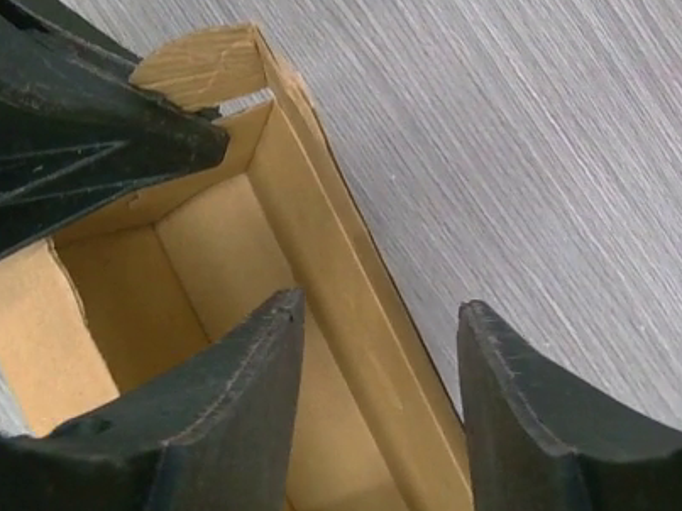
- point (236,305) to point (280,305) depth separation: 14.9 centimetres
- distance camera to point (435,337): 30.1 centimetres
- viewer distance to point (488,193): 30.5 centimetres
